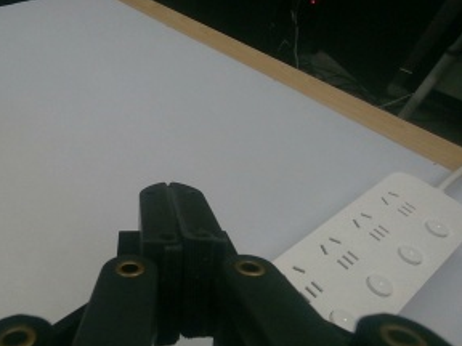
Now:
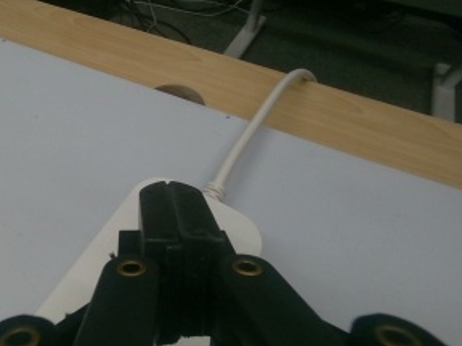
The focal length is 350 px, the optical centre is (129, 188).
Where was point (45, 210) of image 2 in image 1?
[312, 177]
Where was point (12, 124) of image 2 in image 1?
[283, 127]
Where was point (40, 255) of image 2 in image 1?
[312, 197]
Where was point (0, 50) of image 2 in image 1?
[269, 84]
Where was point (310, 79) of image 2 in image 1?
out of view
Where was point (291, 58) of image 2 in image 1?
hidden
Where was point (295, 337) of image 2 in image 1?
on the gripper
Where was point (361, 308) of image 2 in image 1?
out of view
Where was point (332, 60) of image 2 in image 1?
out of view
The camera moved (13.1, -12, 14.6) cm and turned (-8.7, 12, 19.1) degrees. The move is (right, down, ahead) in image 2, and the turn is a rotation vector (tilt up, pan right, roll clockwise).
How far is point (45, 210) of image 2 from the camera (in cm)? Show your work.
In image 1: (312, 177)
Lens distortion: small
Without the rotation = (312, 177) rotated by (8.7, -12, -19.1) degrees = (210, 82)
Disparity in x = 210 − 45 = 165 px
Pixels from centre = 210 − 129 = 81 px
Depth = (focal length × move right − pixels from centre × move ahead) ÷ disparity = (350 × 13.1 − 81 × 14.6) ÷ 165 = (4585 − 1182.6) ÷ 165 = 3402.4 ÷ 165 = 20.6 cm
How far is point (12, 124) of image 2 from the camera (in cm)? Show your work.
In image 1: (283, 127)
Lens distortion: small
Without the rotation = (283, 127) rotated by (8.7, -12, -19.1) degrees = (172, 41)
Disparity in x = 172 − 12 = 160 px
Pixels from centre = 172 − 129 = 43 px
Depth = (focal length × move right − pixels from centre × move ahead) ÷ disparity = (350 × 13.1 − 43 × 14.6) ÷ 160 = (4585 − 627.8) ÷ 160 = 3957.2 ÷ 160 = 24.7 cm
